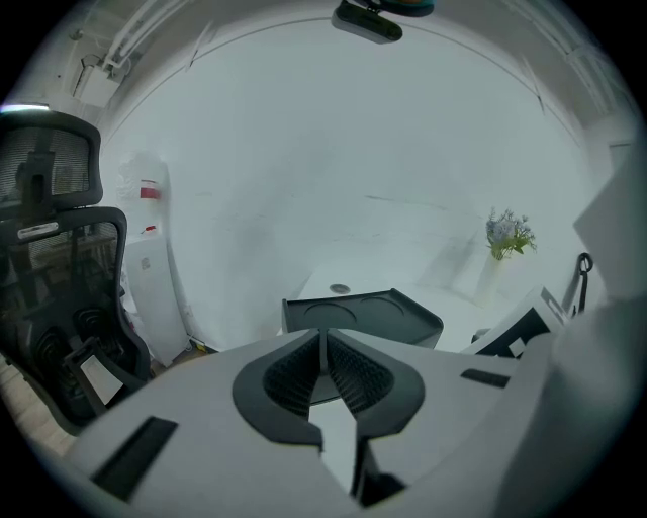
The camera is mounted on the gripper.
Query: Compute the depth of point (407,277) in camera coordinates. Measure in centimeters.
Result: 51.2 centimeters
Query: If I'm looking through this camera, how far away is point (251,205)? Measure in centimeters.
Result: 53.5 centimeters
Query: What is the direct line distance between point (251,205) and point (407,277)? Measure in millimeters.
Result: 643 millimeters
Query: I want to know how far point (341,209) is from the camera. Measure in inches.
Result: 19.4 inches
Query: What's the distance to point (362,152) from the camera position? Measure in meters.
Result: 0.437 meters
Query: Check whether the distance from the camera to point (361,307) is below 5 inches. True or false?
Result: false
